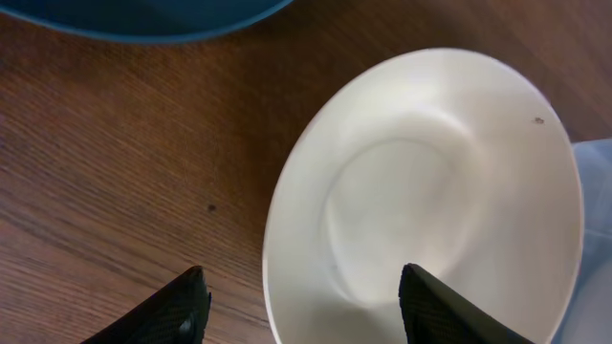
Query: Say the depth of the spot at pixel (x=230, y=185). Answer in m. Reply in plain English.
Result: The depth is 0.172 metres.
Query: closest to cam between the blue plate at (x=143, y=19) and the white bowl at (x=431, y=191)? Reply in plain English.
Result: Pretty sure it's the blue plate.
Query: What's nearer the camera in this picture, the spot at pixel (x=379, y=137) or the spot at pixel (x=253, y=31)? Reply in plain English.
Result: That's the spot at pixel (x=253, y=31).
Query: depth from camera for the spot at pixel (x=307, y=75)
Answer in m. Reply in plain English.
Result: Roughly 0.183 metres.
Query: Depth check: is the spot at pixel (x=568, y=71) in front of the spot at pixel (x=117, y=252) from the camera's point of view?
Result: no
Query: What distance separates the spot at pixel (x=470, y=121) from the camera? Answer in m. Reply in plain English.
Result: Looks like 0.199 metres.
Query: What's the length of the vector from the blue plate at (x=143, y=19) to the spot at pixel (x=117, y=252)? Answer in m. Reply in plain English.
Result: ~0.118 metres
